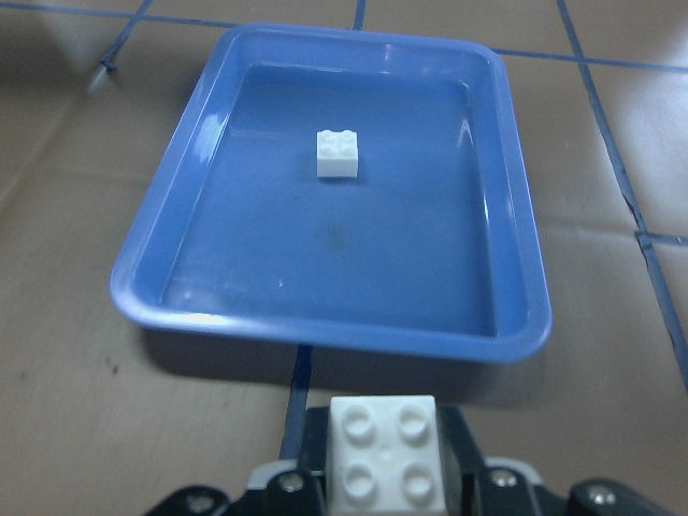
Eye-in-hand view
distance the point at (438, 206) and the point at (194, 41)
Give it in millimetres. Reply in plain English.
Straight-line distance, the point at (438, 206) to the point at (194, 41): 321mm.
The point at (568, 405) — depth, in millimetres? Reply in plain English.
The point at (568, 405) is at a depth of 290mm.
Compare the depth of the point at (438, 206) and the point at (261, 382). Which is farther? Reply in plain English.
Comparing the point at (261, 382) and the point at (438, 206), the more distant object is the point at (438, 206).
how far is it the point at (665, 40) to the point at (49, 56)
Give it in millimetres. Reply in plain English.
The distance of the point at (665, 40) from the point at (49, 56) is about 659mm.
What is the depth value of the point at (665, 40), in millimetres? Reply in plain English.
The camera is separated from the point at (665, 40) by 562mm.
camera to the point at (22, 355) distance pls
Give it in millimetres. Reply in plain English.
From the lens, the point at (22, 355) is about 295mm away.
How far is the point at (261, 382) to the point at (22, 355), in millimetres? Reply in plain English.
Measured point to point, the point at (261, 382) and the point at (22, 355) are 144mm apart.
